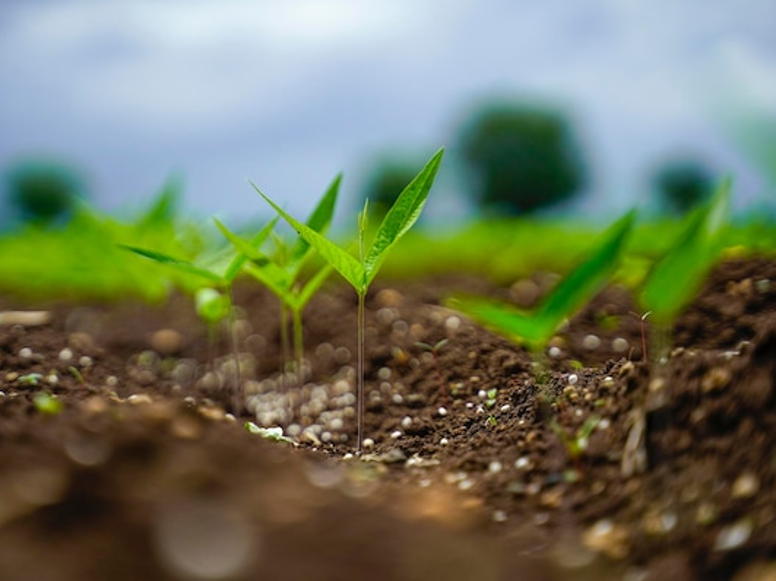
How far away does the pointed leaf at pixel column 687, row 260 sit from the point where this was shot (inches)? The depth is 12.2 in.
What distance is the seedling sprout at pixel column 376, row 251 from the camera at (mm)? It's 407 mm away.
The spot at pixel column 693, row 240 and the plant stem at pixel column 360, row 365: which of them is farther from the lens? The farther one is the plant stem at pixel column 360, row 365.
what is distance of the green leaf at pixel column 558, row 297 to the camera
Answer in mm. Maybe 321 mm.
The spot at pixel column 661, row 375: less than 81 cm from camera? yes
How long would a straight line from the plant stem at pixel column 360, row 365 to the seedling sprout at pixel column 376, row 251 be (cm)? About 3.9 cm.
